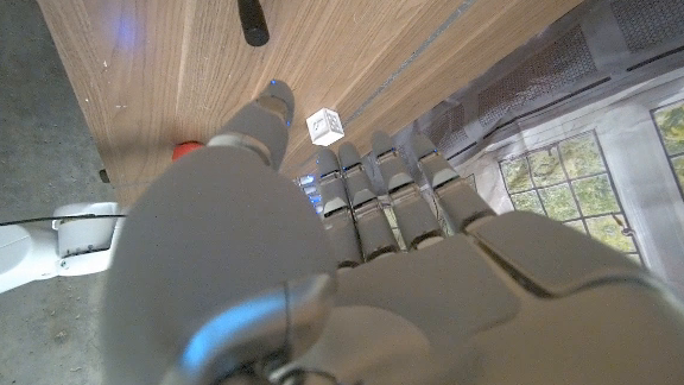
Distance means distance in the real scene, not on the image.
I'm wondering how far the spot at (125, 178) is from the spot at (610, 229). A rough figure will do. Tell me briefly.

Just about 1052 millimeters.

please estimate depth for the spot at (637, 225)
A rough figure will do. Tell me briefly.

429 millimeters or so.

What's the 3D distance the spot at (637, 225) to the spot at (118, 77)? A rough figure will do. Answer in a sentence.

I get 813 millimeters.

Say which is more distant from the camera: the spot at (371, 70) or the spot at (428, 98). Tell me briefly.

The spot at (428, 98).

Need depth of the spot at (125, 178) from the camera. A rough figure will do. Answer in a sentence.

I'd estimate 682 millimeters.

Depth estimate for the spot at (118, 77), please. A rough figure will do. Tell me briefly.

About 356 millimeters.

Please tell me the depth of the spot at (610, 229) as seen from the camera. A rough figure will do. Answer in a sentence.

It's about 454 millimeters away.

